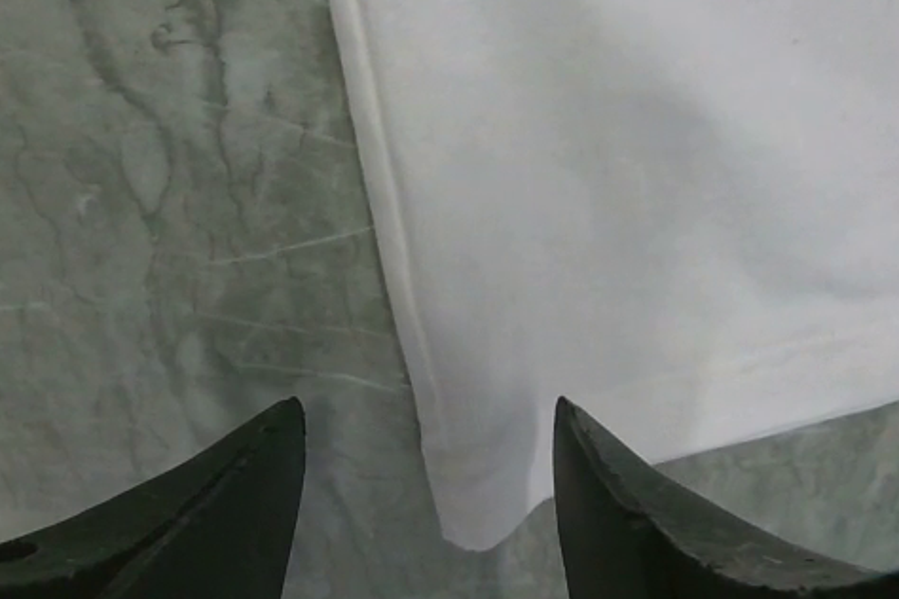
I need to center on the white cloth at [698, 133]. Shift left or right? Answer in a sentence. Relative to the end effector, the white cloth at [698, 133] falls on the right.
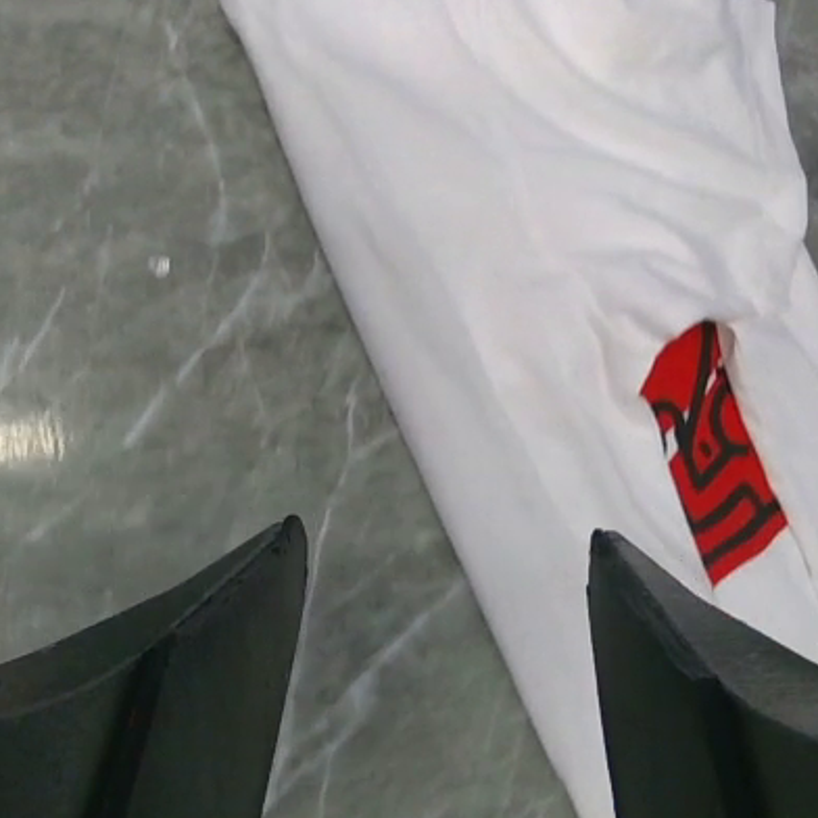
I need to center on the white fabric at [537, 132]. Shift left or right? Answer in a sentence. Relative to the end effector, the white fabric at [537, 132] falls on the right.
